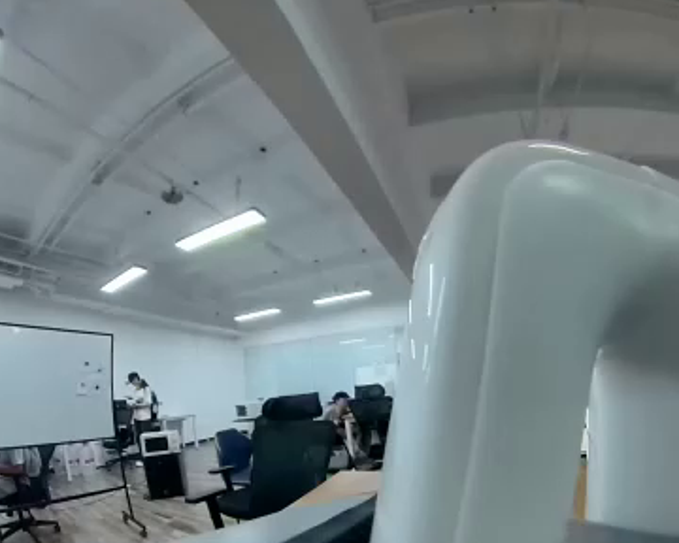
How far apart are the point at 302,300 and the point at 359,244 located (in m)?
2.114

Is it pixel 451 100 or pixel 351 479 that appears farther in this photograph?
pixel 451 100

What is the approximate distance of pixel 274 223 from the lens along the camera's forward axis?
15.958ft

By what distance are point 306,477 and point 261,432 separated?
408 mm

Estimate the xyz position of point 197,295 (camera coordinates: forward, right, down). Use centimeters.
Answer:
(679.3, -334.9, 43.2)

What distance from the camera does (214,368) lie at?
6595 millimetres

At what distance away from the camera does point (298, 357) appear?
643.3 centimetres

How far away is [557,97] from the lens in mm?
2135

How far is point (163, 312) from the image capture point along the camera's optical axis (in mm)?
6092

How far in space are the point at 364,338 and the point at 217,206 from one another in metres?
3.819

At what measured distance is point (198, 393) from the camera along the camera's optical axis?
20.133ft

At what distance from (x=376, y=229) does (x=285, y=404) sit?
1.290 meters

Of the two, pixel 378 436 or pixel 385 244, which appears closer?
pixel 385 244

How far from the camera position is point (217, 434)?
7.193ft

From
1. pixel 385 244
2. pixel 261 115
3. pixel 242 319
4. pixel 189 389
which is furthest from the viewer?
pixel 242 319

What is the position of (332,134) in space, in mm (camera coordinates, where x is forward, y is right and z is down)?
(1266, -46, -591)

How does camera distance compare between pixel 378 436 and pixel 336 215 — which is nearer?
pixel 378 436

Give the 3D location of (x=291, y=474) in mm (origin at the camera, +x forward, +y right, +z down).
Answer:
(1310, -317, 1047)

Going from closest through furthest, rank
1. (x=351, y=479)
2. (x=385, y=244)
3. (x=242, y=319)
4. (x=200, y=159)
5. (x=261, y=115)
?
(x=351, y=479), (x=385, y=244), (x=261, y=115), (x=200, y=159), (x=242, y=319)

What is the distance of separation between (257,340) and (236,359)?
30.25 inches

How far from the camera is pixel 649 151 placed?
2376 mm

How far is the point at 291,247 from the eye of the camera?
5685mm

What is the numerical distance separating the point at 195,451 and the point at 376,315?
16.315 feet
